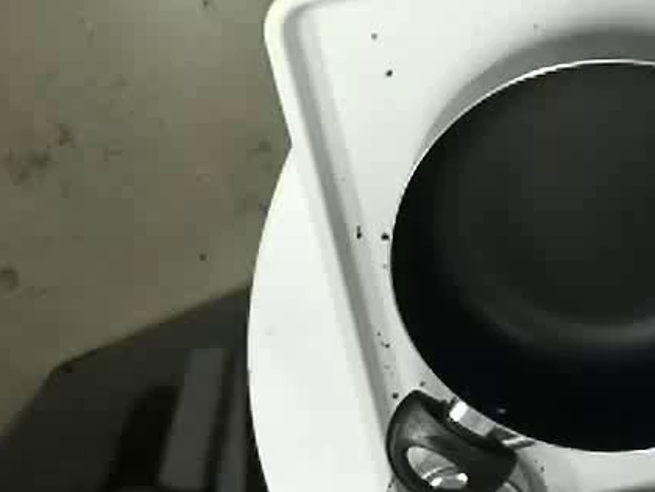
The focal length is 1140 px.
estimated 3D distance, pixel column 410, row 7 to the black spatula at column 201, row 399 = Black spatula not visible.
can see the tray = Yes.
the black pot at column 607, row 261 camera distance = 758 millimetres.
